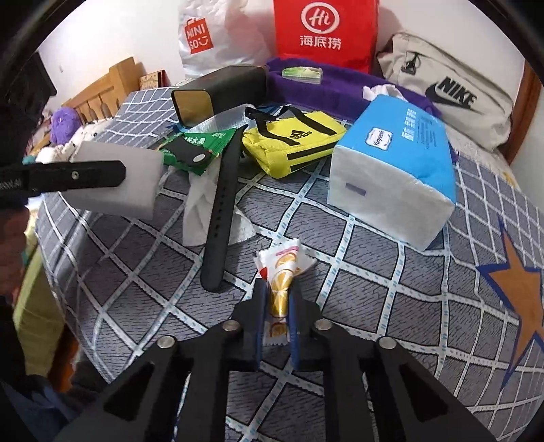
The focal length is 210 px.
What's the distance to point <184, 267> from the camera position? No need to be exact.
135 mm
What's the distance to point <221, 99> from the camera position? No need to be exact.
204 mm
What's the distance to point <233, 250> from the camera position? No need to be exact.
141 mm
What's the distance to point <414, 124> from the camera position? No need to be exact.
132 mm
